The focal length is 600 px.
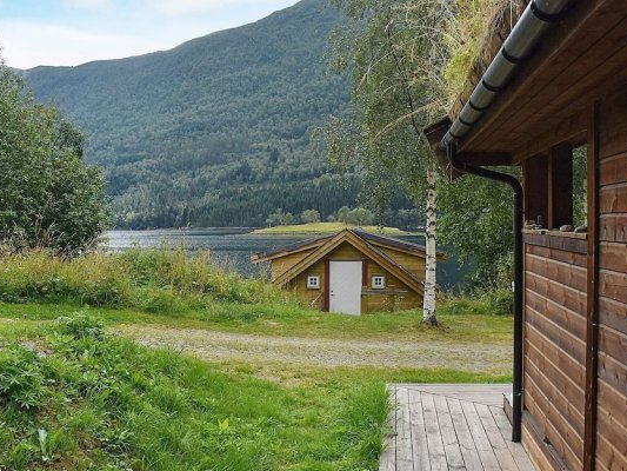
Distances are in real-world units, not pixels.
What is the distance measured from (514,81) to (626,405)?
1.36 m

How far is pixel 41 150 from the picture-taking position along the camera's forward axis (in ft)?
66.3

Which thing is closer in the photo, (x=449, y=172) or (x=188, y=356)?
(x=449, y=172)

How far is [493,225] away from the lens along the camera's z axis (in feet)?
54.9

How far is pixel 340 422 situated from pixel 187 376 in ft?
5.65

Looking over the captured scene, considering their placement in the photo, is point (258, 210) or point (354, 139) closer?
point (354, 139)

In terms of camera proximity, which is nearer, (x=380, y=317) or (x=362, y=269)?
(x=380, y=317)

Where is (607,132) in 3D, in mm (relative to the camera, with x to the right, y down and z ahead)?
(1288, -451, 2641)

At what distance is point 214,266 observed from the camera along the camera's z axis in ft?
46.0

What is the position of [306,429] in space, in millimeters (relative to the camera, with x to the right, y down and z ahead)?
(-65, 1770, 5472)

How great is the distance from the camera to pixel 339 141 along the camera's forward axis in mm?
12619

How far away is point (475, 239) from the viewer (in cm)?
1757

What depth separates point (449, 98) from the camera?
13.3 ft

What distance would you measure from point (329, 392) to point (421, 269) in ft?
41.4

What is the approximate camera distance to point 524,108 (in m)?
2.98

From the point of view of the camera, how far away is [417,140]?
1151 cm

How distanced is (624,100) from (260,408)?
4432mm

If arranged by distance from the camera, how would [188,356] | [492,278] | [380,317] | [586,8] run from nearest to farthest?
[586,8] → [188,356] → [380,317] → [492,278]

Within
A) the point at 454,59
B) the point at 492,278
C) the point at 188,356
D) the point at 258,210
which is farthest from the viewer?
the point at 258,210

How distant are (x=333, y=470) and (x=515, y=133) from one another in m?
2.68

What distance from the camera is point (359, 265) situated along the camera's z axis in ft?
60.4

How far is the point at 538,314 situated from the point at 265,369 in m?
4.55

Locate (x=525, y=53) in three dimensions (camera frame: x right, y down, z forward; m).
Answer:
(0.73, -0.63, 2.08)
